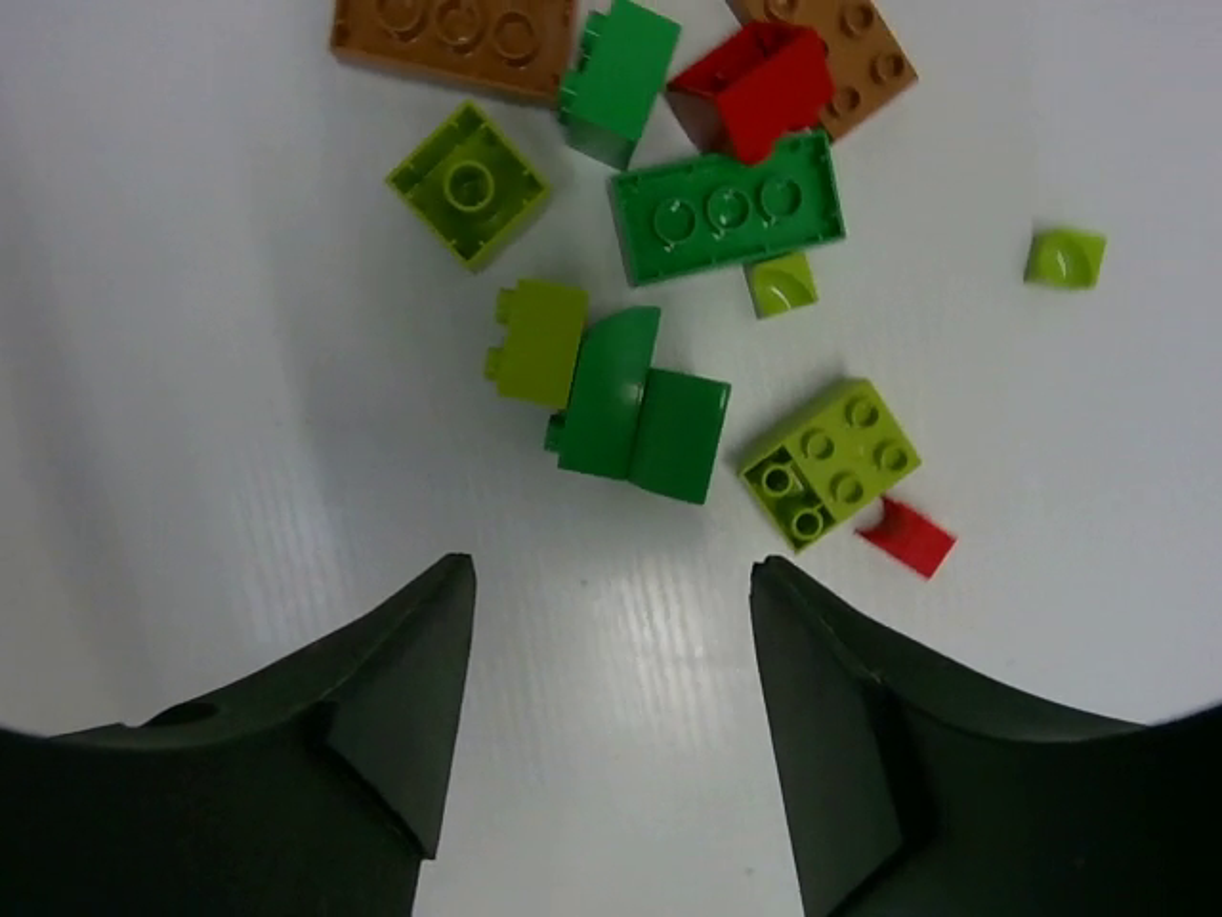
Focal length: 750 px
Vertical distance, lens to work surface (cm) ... 23
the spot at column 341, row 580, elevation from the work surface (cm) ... 0
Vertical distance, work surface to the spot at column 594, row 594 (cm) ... 0
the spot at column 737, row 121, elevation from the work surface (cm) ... 3
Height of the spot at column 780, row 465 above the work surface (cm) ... 2
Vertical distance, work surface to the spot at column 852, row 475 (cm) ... 2
